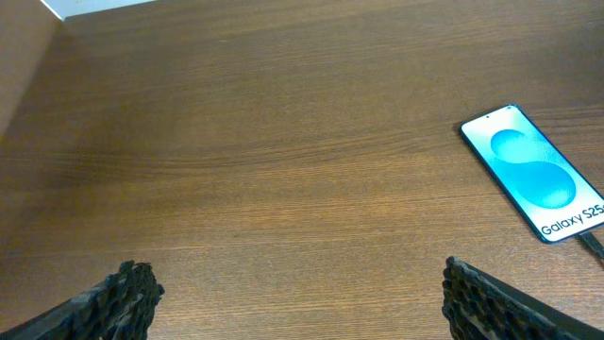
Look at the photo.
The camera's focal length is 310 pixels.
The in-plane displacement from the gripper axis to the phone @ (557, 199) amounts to 26.6 cm right and 9.4 cm down.
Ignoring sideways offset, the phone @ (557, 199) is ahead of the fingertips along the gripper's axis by 20.1 cm.
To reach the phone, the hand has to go right.
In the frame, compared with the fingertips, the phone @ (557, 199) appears higher.
